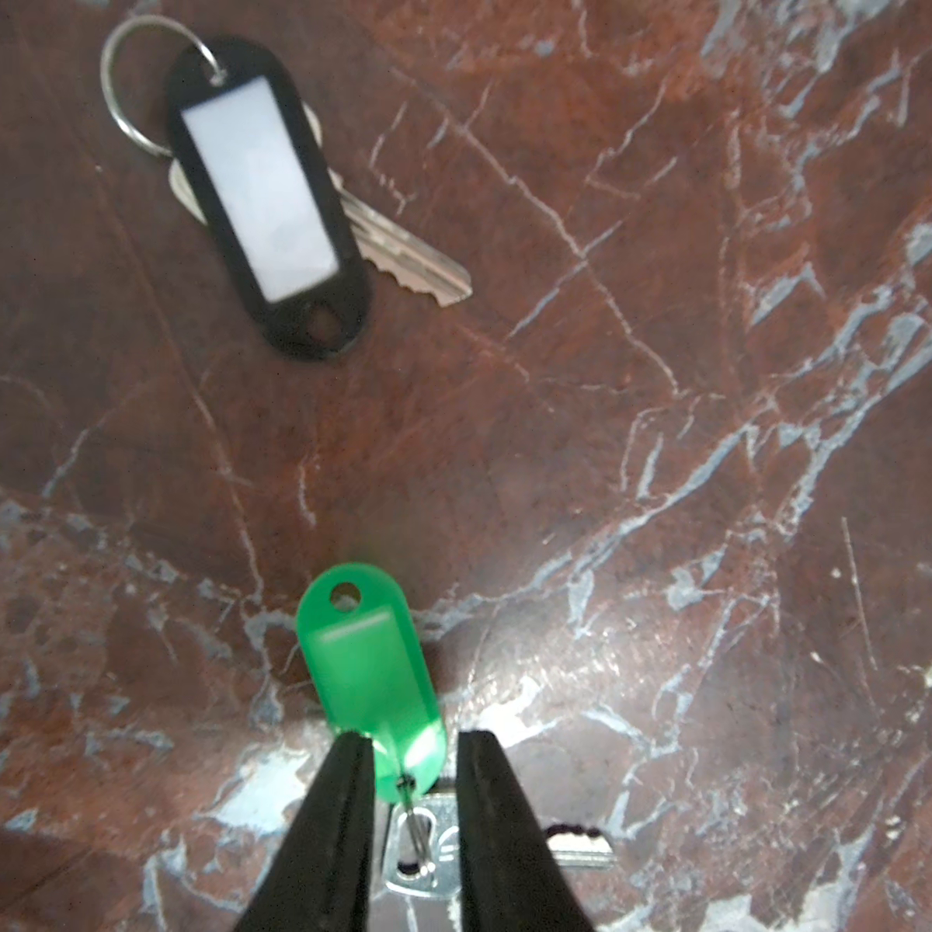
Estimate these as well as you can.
* **the black-tagged key at <269, 193> side relative to gripper (left/right):** Left
* **measured fingertip distance to the green-tagged key at <366, 661>:** 19mm
* **remaining gripper advance to the black-tagged key at <269, 193>:** 34mm
